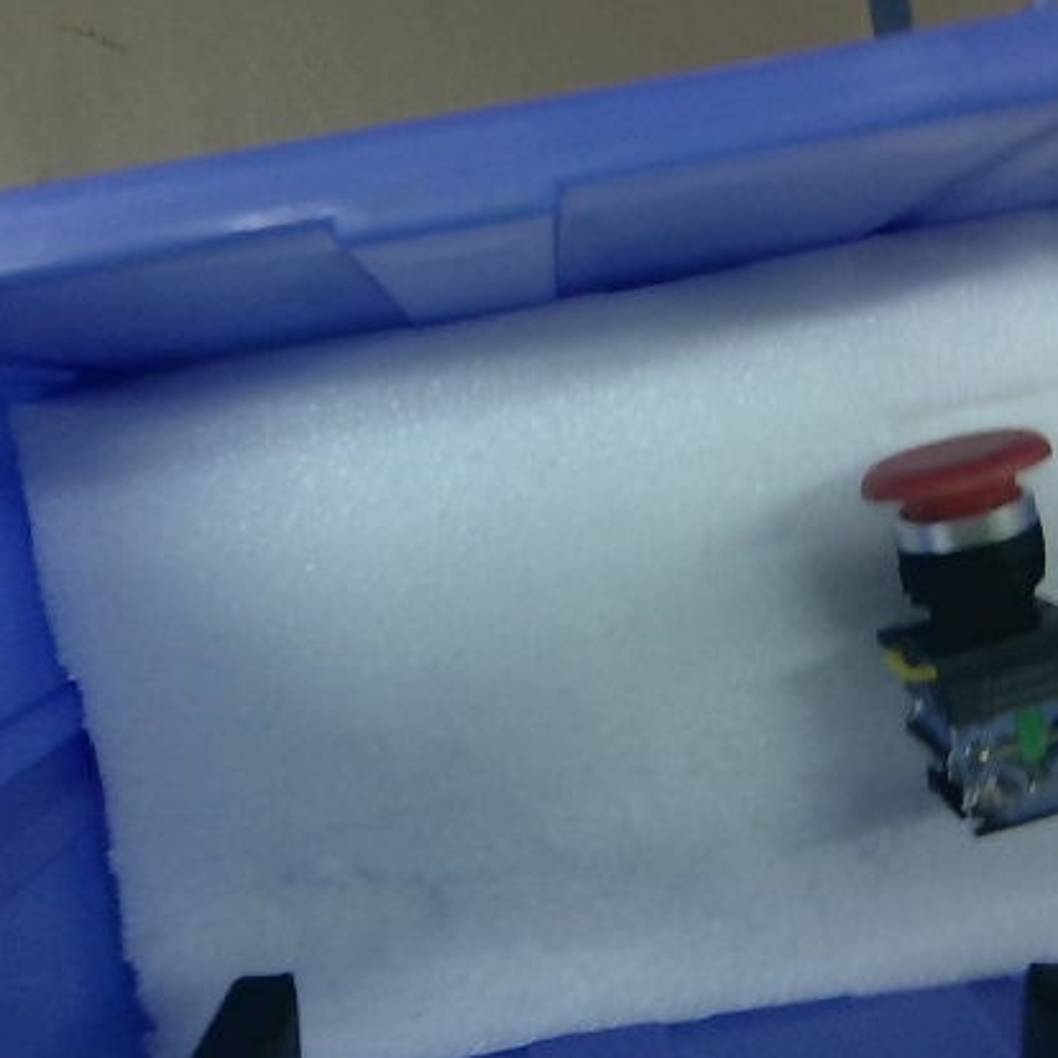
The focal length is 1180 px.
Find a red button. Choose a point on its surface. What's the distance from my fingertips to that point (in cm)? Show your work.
Where the fingertips would meet: at (650, 997), depth ≈ 16.0 cm
Red button: at (946, 479), depth ≈ 23.6 cm
Forward = object depth - fingertip depth = 23.6 - 16.0 = 7.6 cm
Right of the fingertips ≈ 6.5 cm
Down from the fingertips ≈ -7.6 cm
Straight-line distance = √(forward² + right² + down²) = √(7.6² + 6.5² + (-7.6)²) = 12.6 cm
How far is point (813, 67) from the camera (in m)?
0.15
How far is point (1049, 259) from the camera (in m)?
0.27
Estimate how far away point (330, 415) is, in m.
0.27
